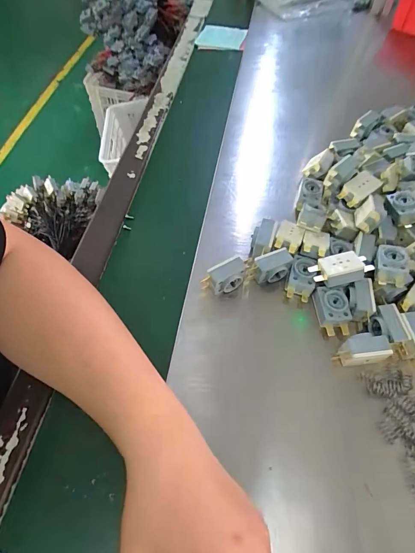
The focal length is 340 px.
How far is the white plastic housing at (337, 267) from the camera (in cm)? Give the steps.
Edges: (313, 280), (374, 266)
True span ≈ 6.2 cm
Span in the image = √((374 − 313)² + (280 − 266)²) = 63 px
Depth = focal length × true span / span in the image = 340 × 6.2 / 63 = 33.5 cm
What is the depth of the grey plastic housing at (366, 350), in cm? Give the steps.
Edges: (332, 358), (393, 350)
True span ≈ 5.6 cm
Span in the image = √((393 − 332)² + (358 − 350)²) = 62 px
Depth = focal length × true span / span in the image = 340 × 5.6 / 62 = 30.7 cm
